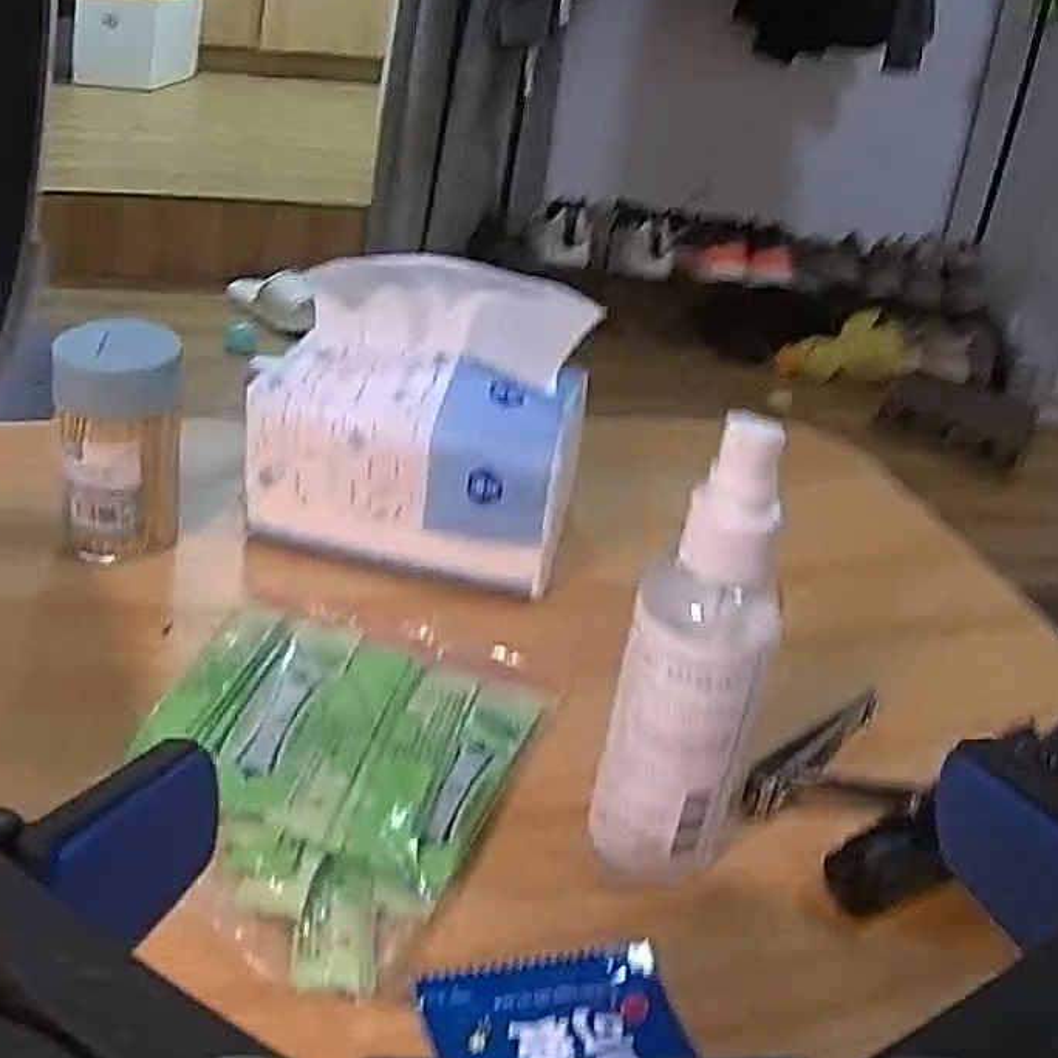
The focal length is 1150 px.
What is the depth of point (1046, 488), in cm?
185.8
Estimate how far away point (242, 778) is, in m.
0.298
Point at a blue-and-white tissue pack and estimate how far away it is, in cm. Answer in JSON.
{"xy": [418, 427], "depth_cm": 39.3}
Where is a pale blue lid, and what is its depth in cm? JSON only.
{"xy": [109, 365], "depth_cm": 36.2}
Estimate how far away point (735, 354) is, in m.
2.112
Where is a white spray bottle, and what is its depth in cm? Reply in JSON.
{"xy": [710, 624], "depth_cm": 27.2}
